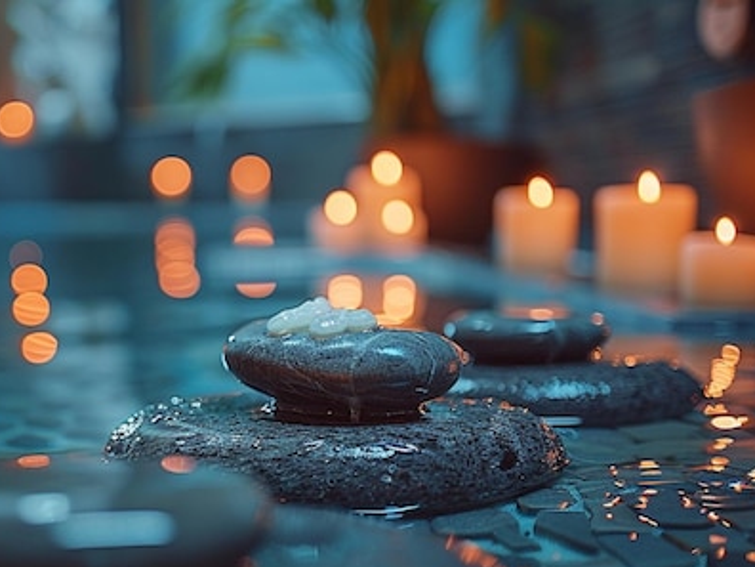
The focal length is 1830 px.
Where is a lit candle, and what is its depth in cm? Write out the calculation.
Pixel: (641, 233)
Endpoints: (622, 289), (658, 180)
Span in pixels = sqrt((658 - 622)^2 + (289 - 180)^2) = 115 px
Actual span: about 7.7 cm
Distance = focal length * actual span / span in pixels = 1830 * 7.7 / 115 = 122.5 cm
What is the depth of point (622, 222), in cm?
123.5
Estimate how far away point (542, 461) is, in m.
0.82
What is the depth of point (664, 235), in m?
1.23
